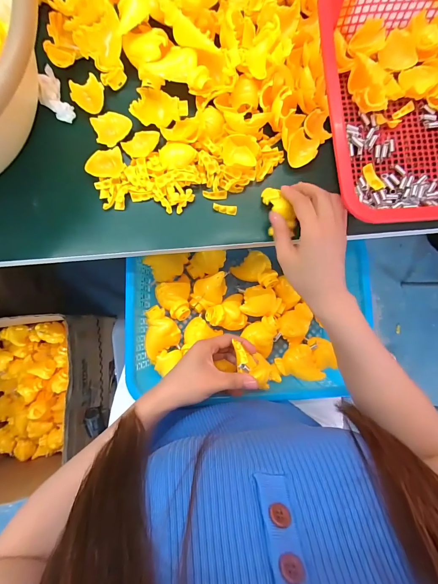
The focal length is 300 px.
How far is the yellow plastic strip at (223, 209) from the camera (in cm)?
36.1
